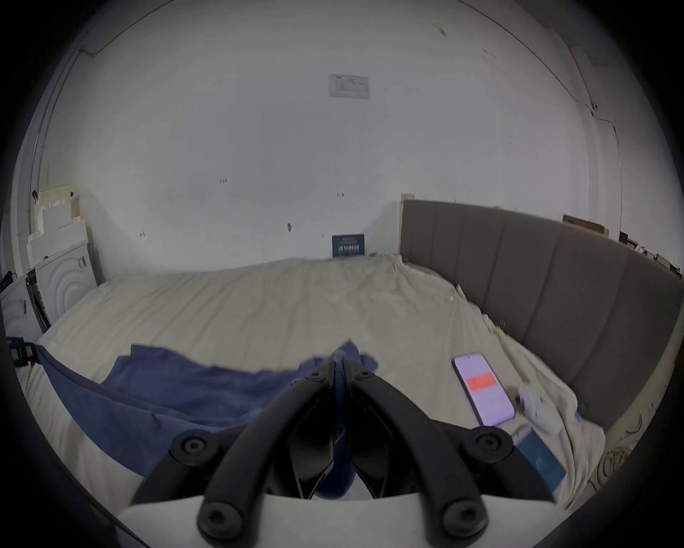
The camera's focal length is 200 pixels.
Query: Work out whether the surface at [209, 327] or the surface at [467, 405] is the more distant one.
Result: The surface at [209, 327]
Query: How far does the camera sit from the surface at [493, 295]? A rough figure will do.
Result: Roughly 0.43 meters
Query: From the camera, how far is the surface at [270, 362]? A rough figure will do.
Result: Roughly 0.38 meters
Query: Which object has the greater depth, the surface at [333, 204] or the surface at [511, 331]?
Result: The surface at [333, 204]
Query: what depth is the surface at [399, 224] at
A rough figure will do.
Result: Roughly 1.08 meters
